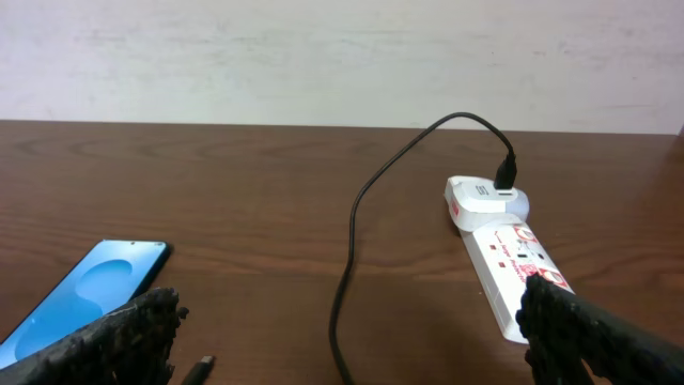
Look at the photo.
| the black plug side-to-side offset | Right 15.6 cm. |
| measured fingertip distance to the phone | 29.4 cm. |
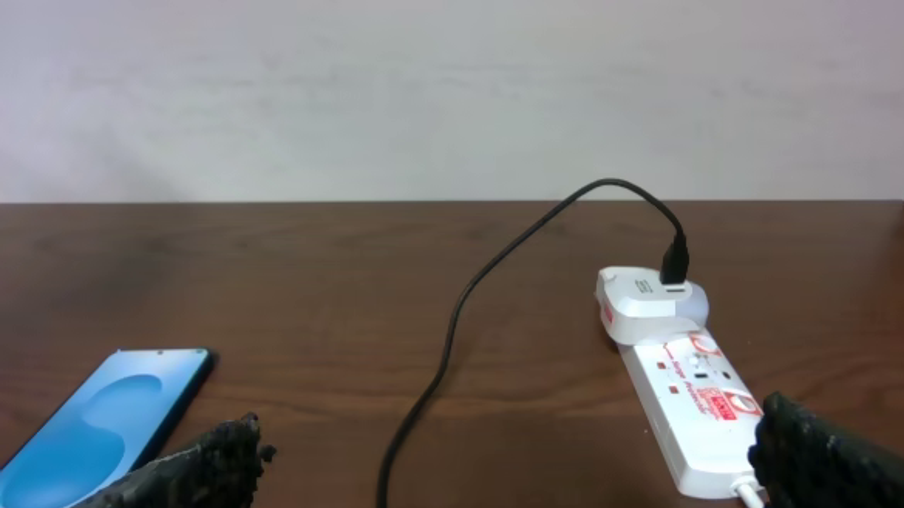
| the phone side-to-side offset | Left 22.8 cm. |
